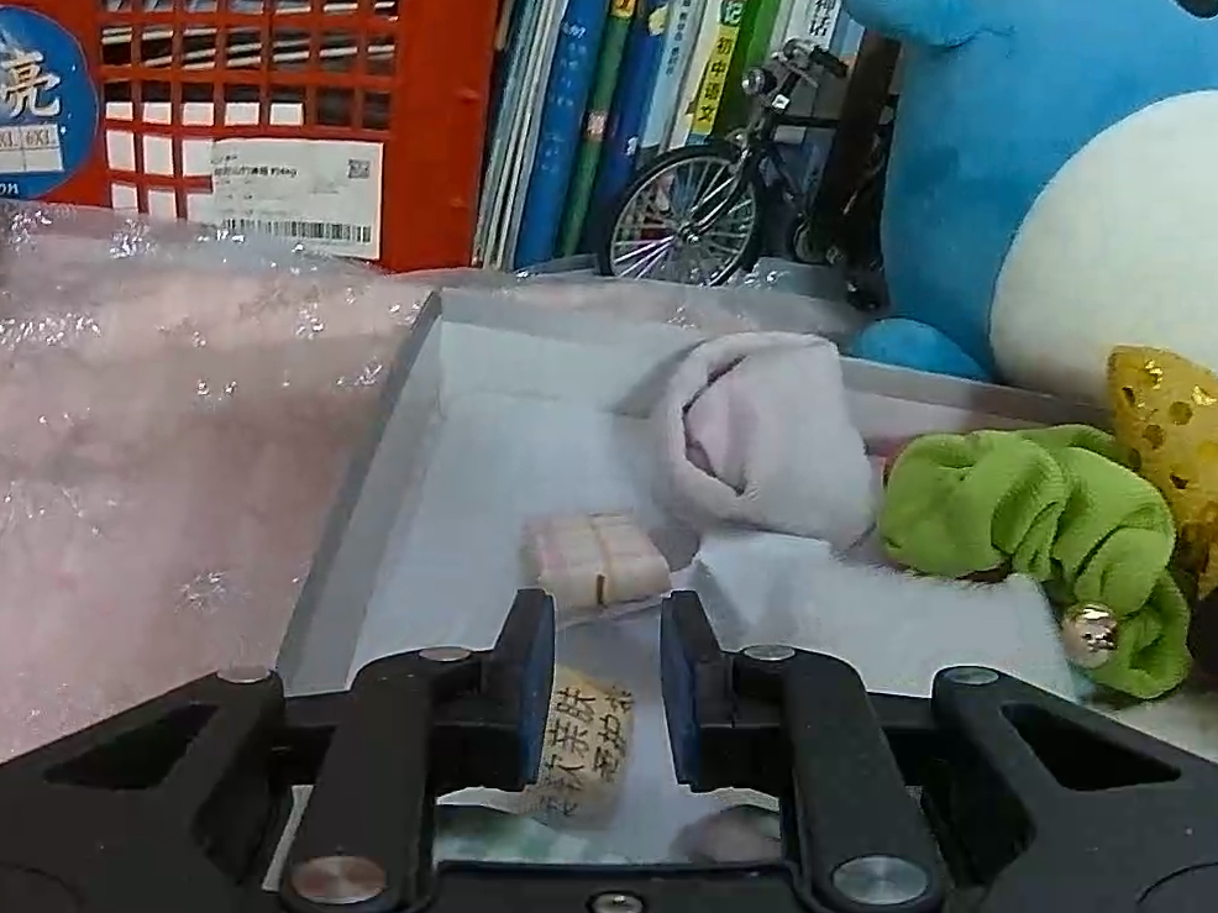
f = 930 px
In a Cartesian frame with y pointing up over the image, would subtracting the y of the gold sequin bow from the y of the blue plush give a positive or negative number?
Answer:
positive
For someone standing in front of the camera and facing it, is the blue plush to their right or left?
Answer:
left
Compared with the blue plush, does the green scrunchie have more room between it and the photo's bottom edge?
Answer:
no
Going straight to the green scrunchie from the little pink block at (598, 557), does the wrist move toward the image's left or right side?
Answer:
right
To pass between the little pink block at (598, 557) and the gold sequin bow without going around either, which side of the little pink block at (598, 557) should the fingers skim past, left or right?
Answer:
right
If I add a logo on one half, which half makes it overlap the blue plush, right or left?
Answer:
right
